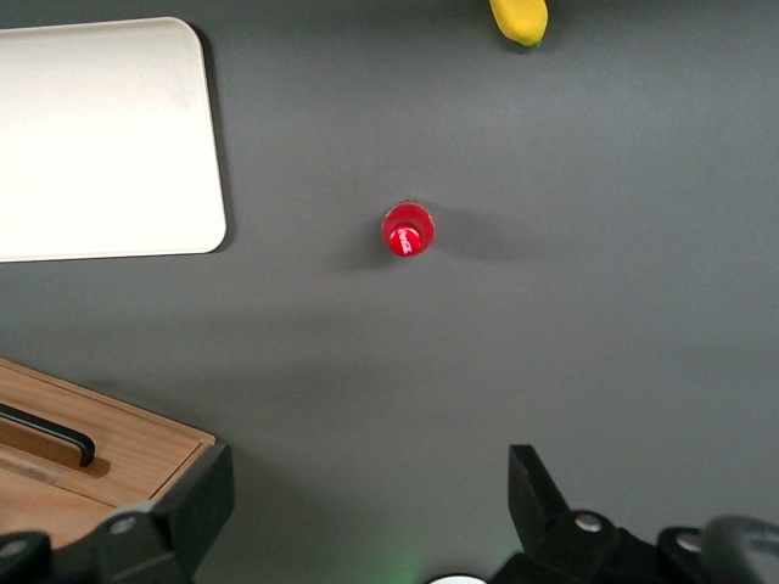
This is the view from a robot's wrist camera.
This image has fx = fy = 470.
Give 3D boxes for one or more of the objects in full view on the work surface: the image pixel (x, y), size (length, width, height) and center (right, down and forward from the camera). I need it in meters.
1. red bottle: [408, 229]; [0.044, 0.044, 0.155]; [0.021, -0.072, 0.489] m

